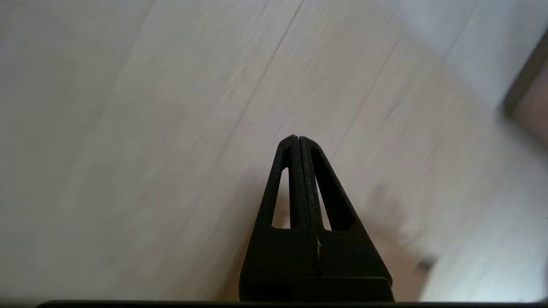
From where the camera is, is the point at x=54, y=125 the more distant one compared to the point at x=57, y=273?
no
Tell me how far into the scene the point at x=151, y=254 sits, measured from the camera. Report lengths in m.
0.524
Which has the larger distance to the camera, the point at x=383, y=140 or the point at x=82, y=85?
point at x=383, y=140
what depth is the point at x=369, y=165 at
Report lengths in m.
0.512
